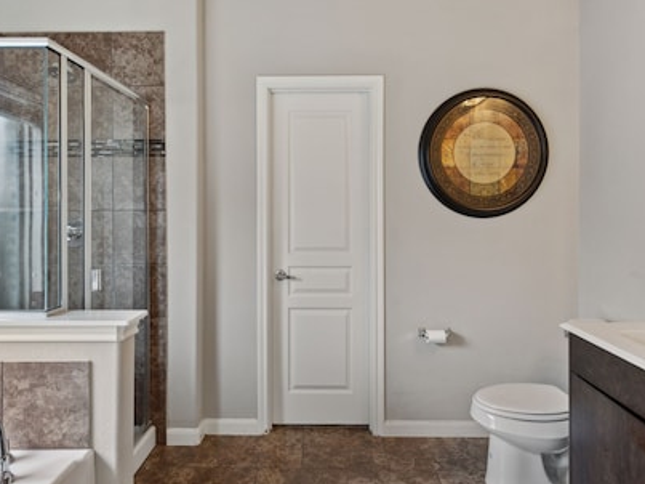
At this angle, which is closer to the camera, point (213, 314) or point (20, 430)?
point (20, 430)

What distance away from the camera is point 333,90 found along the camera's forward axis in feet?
9.49

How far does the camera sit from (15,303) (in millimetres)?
1871

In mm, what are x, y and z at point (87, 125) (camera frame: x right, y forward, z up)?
(-1054, 2238, 523)

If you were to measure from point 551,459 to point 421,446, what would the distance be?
2.35ft

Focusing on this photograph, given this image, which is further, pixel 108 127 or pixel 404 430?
pixel 404 430

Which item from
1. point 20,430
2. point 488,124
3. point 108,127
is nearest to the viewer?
point 20,430

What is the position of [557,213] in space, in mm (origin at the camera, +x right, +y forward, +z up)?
(1363, 2904, 167)

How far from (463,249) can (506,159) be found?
22.6 inches

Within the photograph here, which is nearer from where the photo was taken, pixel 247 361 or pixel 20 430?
pixel 20 430

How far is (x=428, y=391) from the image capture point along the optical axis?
2.98 meters

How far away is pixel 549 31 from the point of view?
2.83 m

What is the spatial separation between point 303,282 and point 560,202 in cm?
158

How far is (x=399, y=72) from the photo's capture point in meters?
2.86

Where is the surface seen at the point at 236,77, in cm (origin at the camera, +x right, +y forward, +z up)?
(-50, 288, 96)

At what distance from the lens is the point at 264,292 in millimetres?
2931

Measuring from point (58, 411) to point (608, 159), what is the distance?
271cm

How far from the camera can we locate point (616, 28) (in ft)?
8.05

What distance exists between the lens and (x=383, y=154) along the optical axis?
287 centimetres

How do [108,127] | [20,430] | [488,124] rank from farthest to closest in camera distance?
[488,124] > [108,127] > [20,430]

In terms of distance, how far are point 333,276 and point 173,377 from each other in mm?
1067

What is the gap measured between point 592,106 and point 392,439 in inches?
85.1

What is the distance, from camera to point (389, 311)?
2.95 metres
